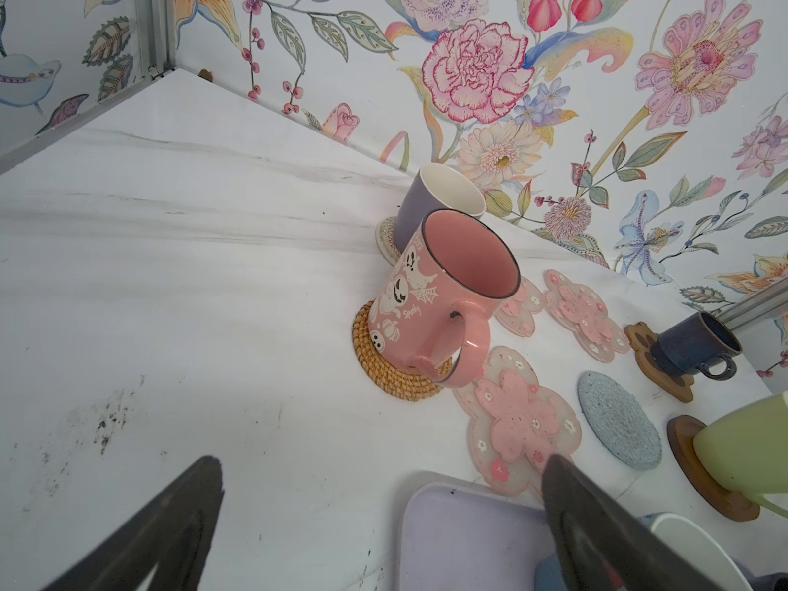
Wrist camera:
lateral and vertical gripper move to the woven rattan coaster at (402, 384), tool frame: right: 2.1 centimetres and down: 12.0 centimetres
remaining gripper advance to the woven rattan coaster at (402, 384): 17.0 centimetres
